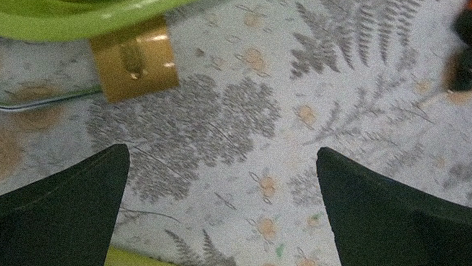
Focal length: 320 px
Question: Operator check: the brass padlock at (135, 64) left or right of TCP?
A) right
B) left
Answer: B

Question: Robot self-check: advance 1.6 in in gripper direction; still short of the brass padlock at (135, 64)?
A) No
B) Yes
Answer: B

